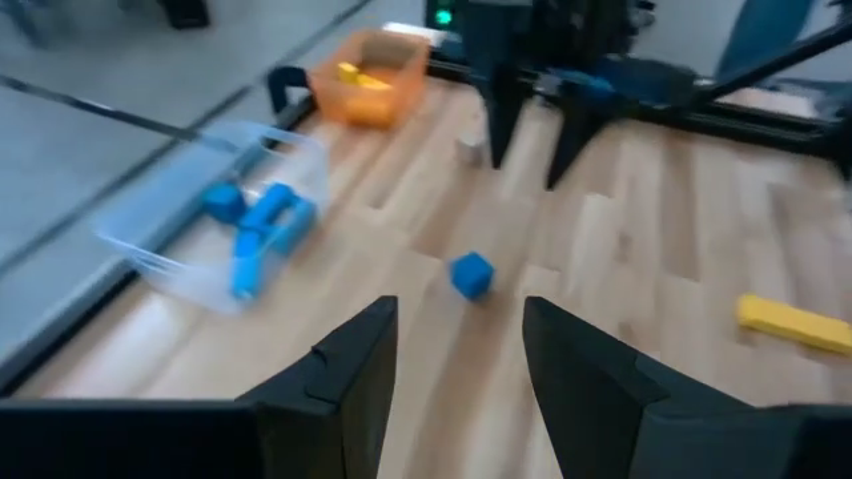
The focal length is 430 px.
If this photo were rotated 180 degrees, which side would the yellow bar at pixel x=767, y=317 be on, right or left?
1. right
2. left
2

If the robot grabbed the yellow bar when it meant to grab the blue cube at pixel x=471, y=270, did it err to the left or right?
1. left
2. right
2

